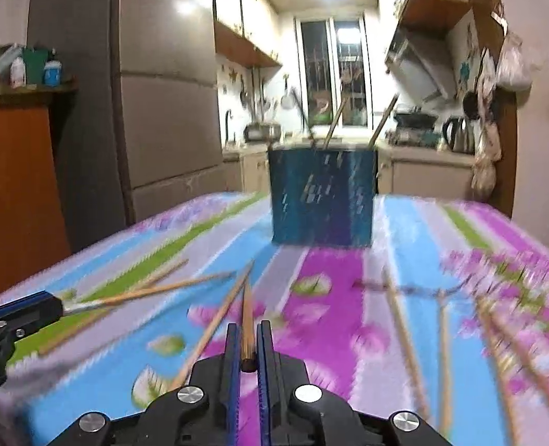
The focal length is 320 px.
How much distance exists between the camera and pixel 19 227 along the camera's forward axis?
0.71m

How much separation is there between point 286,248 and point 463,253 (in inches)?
10.00

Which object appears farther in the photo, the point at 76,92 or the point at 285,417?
the point at 76,92

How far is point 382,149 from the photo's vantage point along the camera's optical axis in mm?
1885

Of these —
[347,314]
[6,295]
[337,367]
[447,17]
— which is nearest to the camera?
[337,367]

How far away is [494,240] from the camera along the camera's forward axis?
437 millimetres

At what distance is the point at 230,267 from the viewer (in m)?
0.39

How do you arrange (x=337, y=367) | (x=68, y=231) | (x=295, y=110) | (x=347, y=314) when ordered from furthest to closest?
1. (x=295, y=110)
2. (x=68, y=231)
3. (x=347, y=314)
4. (x=337, y=367)

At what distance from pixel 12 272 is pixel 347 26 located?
3.73 m

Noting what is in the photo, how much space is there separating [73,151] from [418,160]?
1.52 m

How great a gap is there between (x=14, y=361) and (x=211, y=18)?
1397 millimetres

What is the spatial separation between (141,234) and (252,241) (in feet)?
0.74

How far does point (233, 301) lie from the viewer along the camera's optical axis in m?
0.31

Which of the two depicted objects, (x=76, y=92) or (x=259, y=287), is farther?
(x=76, y=92)

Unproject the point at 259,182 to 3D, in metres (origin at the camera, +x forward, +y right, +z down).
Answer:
(2.031, -0.092, -0.256)

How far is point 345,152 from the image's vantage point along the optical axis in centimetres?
39.9

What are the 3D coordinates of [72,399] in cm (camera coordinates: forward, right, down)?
(16.5, -13.9, 12.1)

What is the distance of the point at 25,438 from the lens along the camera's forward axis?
120 millimetres

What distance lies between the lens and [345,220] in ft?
1.39

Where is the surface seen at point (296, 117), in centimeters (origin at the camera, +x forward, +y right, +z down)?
(343.6, 25.2, -117.1)

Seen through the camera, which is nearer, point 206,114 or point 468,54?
point 206,114

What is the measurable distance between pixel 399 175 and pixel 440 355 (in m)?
1.47

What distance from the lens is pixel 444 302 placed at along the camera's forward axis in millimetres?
276
